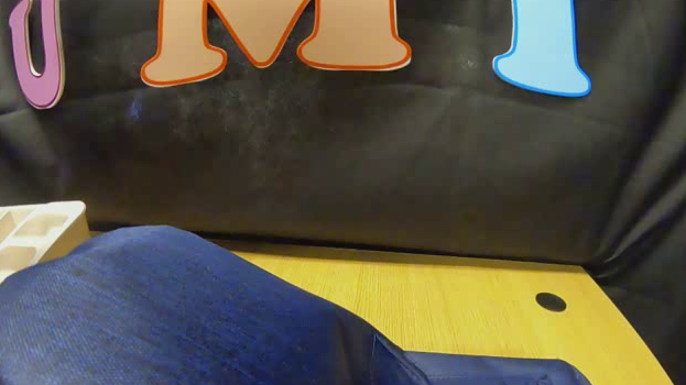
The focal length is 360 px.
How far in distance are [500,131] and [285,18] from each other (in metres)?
0.32

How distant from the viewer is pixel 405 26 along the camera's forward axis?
0.40m

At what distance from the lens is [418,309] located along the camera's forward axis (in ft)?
1.32

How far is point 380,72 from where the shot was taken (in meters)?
0.42

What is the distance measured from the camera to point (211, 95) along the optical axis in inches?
16.74

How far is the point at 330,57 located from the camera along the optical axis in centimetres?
41.3

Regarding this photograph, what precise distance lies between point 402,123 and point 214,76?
25.0 cm

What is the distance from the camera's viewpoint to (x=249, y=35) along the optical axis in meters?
0.39

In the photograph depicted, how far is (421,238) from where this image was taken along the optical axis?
0.51 metres

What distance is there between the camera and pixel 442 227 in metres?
0.50

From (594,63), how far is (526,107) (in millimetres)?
164

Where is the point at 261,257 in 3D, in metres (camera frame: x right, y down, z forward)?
(-0.122, 0.108, 0.507)

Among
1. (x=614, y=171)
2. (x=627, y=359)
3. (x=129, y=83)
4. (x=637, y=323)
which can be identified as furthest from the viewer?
(x=637, y=323)

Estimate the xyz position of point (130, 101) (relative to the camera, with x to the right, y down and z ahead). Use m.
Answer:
(-0.292, -0.163, 0.419)

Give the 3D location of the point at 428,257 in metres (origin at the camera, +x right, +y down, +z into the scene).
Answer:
(0.134, 0.112, 0.527)

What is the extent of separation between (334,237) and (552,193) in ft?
1.12

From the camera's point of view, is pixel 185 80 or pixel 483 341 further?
pixel 185 80

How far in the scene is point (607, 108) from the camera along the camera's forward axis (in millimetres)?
425

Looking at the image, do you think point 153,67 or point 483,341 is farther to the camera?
point 153,67

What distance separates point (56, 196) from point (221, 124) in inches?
14.18

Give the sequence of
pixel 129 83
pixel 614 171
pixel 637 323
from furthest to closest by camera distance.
pixel 637 323 → pixel 614 171 → pixel 129 83

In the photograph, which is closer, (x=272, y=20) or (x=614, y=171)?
(x=272, y=20)

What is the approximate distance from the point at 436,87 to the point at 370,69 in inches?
3.41
